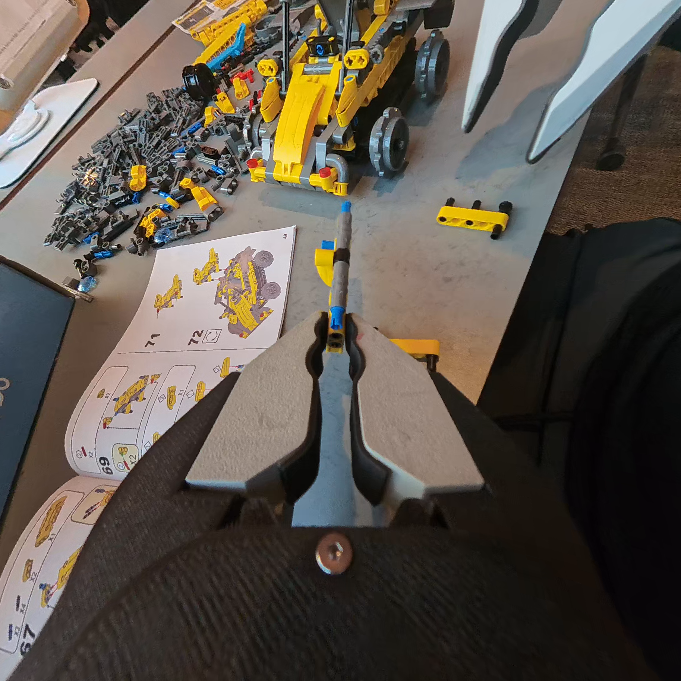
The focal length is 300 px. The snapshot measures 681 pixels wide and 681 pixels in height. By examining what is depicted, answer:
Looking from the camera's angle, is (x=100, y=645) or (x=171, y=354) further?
(x=171, y=354)

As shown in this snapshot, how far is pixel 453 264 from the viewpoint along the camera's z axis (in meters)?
0.180

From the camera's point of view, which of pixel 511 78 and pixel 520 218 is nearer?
pixel 520 218

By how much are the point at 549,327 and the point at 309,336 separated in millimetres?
217

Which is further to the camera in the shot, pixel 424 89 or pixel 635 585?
pixel 424 89

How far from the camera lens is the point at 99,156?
1.082ft

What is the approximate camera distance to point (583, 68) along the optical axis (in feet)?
0.441

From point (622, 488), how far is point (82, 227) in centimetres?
45.4

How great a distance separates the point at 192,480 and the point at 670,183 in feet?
4.412

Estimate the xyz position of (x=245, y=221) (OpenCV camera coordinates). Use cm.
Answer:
(-7.9, -9.7, 24.5)

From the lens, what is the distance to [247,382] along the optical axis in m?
0.090

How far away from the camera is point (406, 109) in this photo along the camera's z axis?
24.7 centimetres

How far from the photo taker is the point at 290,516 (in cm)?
14.4

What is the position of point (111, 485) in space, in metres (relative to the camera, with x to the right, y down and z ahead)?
(-0.135, 0.085, 0.174)

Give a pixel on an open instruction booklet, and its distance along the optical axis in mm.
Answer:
(196, 326), 209 mm

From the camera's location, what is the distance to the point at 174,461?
0.068 metres

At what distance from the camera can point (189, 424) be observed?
7.7 cm

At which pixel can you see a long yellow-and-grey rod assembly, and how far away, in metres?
[340, 257], 0.134 metres

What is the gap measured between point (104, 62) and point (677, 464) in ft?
2.719

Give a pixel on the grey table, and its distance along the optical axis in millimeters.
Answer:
(425, 272), 183 millimeters

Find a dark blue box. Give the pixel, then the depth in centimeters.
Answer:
(15, 357), 21.0 centimeters
